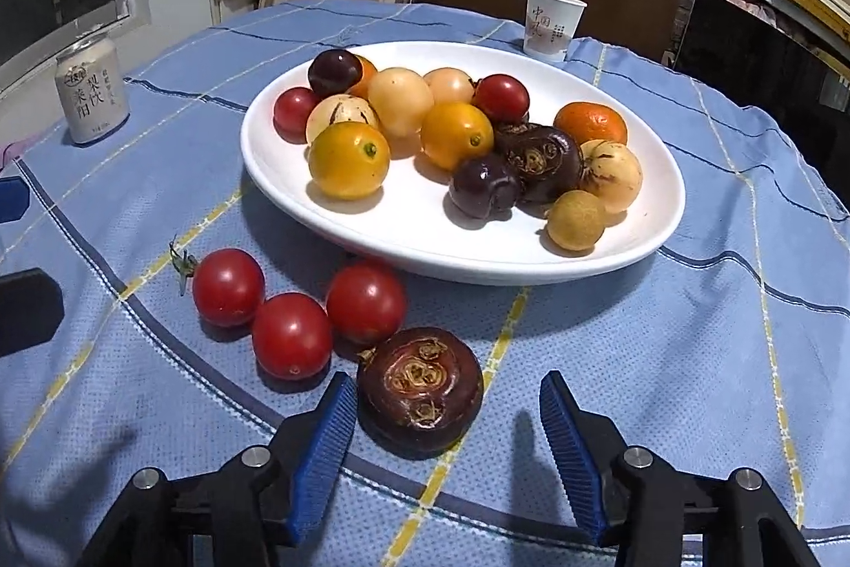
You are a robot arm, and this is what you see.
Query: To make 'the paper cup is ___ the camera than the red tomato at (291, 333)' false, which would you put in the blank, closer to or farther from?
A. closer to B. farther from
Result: A
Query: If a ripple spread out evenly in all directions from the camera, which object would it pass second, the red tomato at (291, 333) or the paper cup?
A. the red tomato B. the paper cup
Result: B
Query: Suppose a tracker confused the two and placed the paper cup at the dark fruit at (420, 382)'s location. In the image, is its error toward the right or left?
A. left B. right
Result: A
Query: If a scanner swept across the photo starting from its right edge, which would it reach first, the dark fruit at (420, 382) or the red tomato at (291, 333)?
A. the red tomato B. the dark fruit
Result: B
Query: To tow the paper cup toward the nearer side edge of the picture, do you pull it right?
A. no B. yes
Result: B
